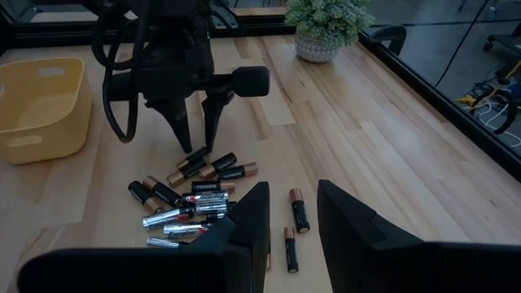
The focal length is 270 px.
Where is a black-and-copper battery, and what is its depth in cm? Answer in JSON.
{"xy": [226, 161], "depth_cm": 32.4}
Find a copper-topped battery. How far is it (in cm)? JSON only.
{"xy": [201, 153], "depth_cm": 33.0}
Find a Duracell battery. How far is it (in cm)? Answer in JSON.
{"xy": [142, 194], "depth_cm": 28.2}
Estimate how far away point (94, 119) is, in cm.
37.4
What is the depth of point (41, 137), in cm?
28.8
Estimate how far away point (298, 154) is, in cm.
35.4
